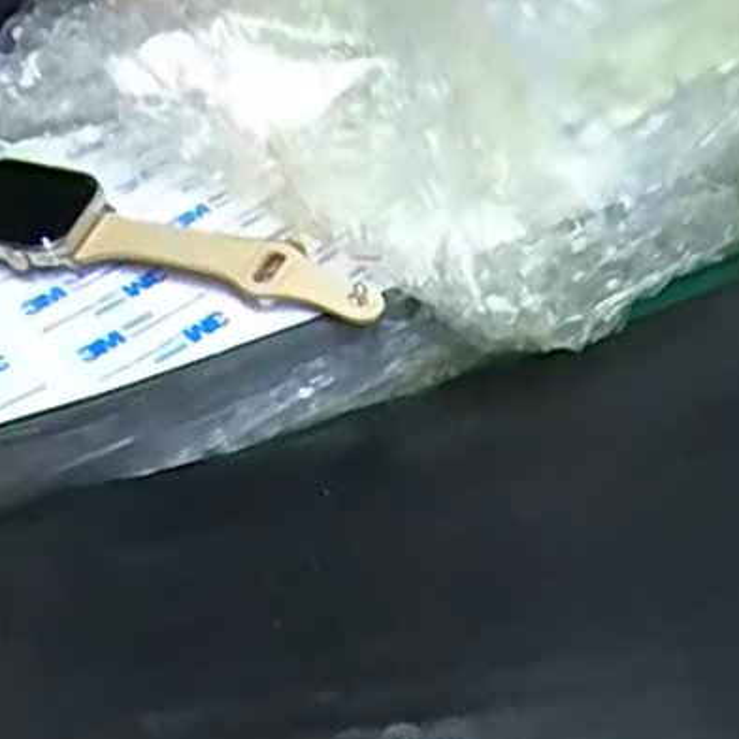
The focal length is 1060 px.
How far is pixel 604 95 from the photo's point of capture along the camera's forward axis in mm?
331

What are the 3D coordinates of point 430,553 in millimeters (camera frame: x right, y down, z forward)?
(19, 58, 331)

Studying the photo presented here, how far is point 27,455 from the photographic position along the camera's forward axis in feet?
0.89

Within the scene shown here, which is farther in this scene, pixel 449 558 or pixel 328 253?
pixel 449 558

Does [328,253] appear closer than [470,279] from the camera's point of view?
No

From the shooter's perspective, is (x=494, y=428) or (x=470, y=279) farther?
(x=494, y=428)

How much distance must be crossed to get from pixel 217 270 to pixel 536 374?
0.337ft

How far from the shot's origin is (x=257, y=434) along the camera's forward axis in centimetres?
29.8

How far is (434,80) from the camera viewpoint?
30.0cm

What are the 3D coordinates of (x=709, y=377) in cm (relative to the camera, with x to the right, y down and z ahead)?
(10.8, 0.3, 33.5)

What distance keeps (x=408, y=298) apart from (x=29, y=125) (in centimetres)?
13.8

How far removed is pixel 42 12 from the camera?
33.5 cm

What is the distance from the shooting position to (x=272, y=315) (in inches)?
11.34

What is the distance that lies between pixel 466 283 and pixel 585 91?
9.7 centimetres

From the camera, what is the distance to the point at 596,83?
334 mm

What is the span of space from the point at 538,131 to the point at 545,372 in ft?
0.23

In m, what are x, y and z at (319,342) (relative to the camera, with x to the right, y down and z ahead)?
(-0.014, -0.007, 0.292)

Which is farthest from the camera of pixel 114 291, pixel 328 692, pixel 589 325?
pixel 328 692

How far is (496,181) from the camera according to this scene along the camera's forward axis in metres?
0.29

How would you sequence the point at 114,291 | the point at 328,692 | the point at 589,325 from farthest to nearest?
the point at 328,692
the point at 114,291
the point at 589,325

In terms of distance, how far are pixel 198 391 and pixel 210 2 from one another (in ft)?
0.42

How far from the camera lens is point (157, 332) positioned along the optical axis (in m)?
0.29

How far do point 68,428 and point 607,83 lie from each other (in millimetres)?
192
